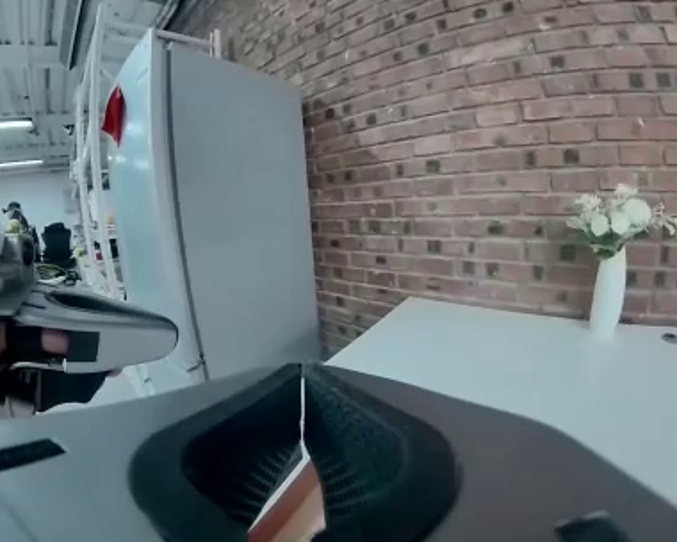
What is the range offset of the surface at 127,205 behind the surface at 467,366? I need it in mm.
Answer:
119 mm
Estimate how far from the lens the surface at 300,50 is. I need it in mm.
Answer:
868 mm
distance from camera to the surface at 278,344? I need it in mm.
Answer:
912 mm
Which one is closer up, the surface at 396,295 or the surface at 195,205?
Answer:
the surface at 195,205
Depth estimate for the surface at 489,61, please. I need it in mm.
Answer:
562 mm
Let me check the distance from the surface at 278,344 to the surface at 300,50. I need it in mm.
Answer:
1137 mm
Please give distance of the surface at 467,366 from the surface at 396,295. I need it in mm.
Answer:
425 mm
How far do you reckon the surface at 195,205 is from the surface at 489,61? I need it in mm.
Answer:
866 mm
